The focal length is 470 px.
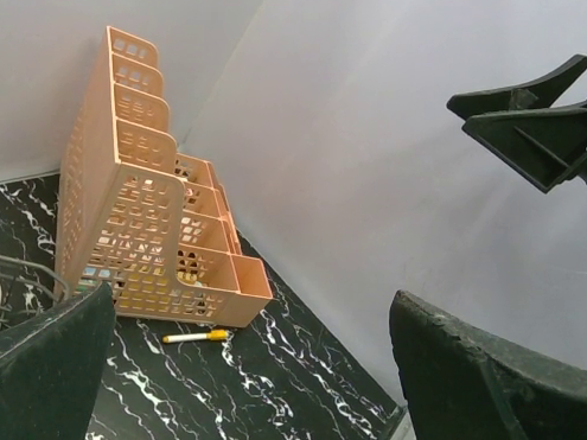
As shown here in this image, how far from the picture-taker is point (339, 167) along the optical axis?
87.8 cm

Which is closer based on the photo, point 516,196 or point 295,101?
point 516,196

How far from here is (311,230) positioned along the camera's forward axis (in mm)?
939

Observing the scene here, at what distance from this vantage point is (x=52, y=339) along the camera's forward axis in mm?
100

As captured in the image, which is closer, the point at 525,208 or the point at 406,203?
the point at 525,208

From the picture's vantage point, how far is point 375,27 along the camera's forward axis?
0.792 metres

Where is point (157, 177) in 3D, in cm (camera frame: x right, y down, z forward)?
(-15.2, -4.7, 50.8)

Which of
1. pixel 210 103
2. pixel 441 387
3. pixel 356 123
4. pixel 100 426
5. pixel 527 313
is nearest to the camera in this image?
pixel 441 387

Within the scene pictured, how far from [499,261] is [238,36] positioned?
2.099ft

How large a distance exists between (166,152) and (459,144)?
0.456 m

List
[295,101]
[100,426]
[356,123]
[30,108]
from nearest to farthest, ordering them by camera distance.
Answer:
[100,426]
[30,108]
[356,123]
[295,101]

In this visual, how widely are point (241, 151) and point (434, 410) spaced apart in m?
0.918

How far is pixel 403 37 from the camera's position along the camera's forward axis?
30.26 inches

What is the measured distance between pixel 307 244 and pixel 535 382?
0.876 meters

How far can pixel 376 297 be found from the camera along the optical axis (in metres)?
0.890

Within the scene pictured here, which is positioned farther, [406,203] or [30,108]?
[406,203]

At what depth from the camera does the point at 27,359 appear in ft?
0.290

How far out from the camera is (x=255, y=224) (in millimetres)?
1015

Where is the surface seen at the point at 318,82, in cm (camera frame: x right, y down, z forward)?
(4.4, -25.2, 86.8)

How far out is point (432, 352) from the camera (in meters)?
0.113

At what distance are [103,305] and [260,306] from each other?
0.633 metres

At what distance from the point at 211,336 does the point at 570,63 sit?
578 millimetres

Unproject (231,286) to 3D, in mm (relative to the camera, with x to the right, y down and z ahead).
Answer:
(-100, 107, 743)
